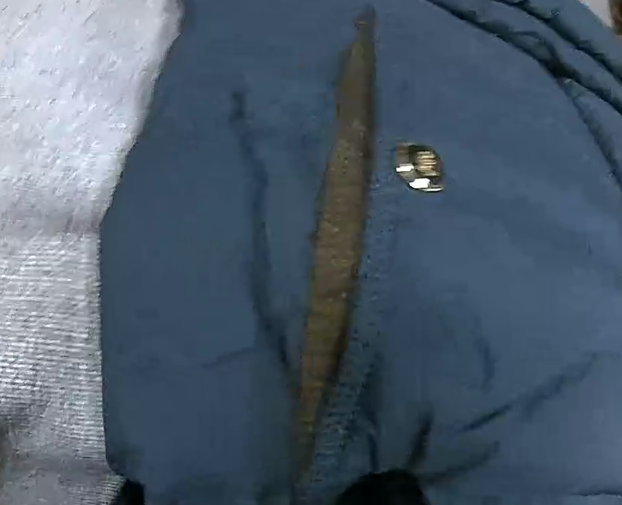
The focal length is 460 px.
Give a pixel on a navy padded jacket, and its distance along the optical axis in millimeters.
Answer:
[490,266], 125 millimeters

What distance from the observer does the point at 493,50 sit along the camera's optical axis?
212 millimetres

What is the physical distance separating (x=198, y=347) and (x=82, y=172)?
62 millimetres

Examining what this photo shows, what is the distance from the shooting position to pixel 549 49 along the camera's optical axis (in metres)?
0.27

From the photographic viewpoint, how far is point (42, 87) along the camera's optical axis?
12.5cm

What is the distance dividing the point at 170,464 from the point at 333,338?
47mm

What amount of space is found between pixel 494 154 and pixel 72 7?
167 mm

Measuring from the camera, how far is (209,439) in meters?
0.09

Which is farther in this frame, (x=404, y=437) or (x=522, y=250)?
(x=522, y=250)

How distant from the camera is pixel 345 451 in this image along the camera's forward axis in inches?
3.97

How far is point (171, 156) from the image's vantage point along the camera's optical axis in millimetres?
113

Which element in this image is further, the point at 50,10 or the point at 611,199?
the point at 611,199

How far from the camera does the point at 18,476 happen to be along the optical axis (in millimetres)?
94

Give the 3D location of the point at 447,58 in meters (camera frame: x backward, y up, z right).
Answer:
(-0.180, 0.085, 0.058)

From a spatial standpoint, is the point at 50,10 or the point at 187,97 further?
the point at 50,10

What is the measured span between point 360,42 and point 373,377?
113mm

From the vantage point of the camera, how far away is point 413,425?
0.353ft

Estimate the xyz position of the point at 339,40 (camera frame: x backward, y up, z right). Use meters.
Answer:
(-0.154, 0.078, 0.011)
